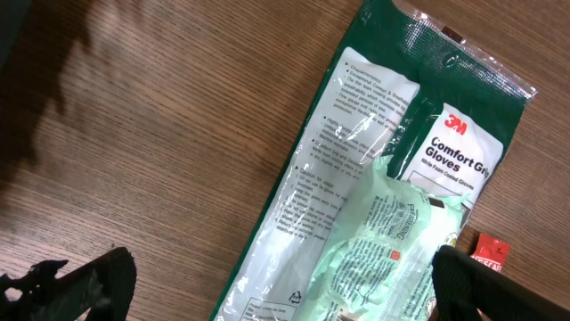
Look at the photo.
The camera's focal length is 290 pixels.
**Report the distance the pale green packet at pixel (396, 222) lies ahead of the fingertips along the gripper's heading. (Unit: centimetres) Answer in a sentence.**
In the gripper's forward direction, the gap from the tips to the pale green packet at pixel (396, 222) measures 5.1 cm.

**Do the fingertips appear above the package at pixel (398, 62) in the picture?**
No.

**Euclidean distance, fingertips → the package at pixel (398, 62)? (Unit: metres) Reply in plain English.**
Straight-line range from the fingertips to the package at pixel (398, 62): 0.146 m.

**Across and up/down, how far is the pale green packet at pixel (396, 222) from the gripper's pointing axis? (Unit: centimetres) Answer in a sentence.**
To line the gripper up with the pale green packet at pixel (396, 222) in its own frame, it should move 5.8 cm right and 2.3 cm down.

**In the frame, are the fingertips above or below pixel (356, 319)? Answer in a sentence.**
In the frame, the fingertips are above pixel (356, 319).

